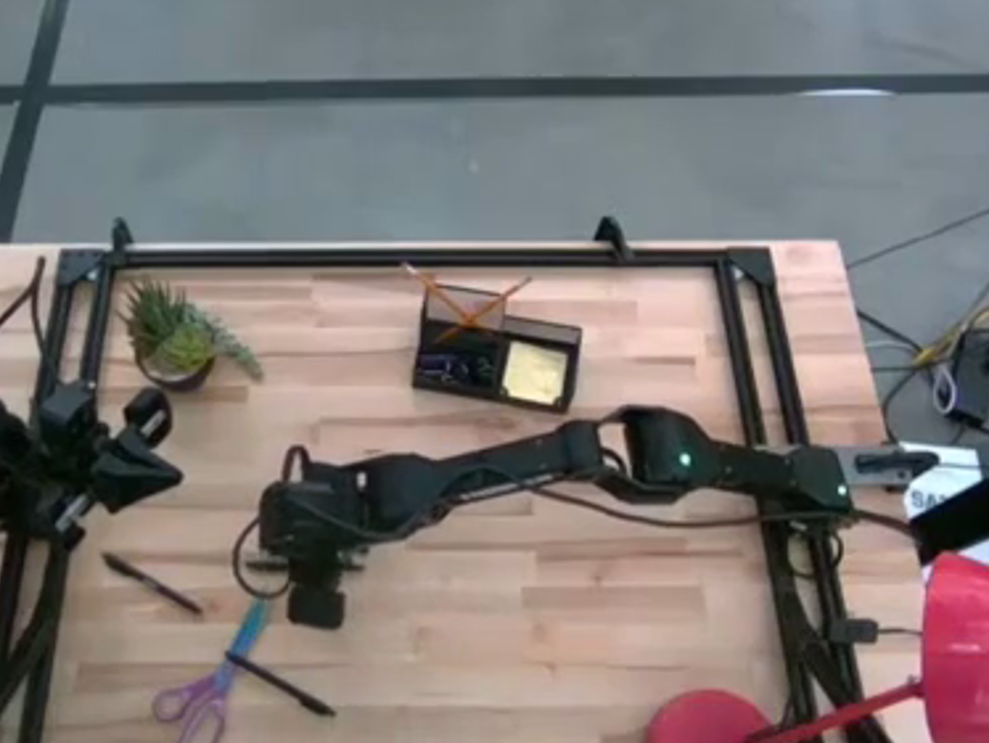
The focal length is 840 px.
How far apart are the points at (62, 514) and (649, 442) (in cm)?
54.0
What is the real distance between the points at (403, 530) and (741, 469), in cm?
33.9
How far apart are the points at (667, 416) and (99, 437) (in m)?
0.54
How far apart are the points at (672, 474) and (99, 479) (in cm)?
52.4
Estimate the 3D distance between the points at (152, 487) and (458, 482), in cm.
29.0
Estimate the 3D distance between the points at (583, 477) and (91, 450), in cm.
46.5
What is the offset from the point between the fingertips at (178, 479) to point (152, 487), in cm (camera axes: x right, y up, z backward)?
-2.6, -0.8, -0.4
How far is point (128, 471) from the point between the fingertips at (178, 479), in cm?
4.8
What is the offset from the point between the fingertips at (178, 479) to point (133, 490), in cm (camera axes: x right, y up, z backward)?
-4.6, -1.2, -1.2
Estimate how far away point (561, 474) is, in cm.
75.1
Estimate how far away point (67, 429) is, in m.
0.77
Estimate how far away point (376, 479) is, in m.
0.82
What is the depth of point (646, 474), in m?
0.76
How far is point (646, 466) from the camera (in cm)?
76.2
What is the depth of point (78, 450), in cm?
80.5
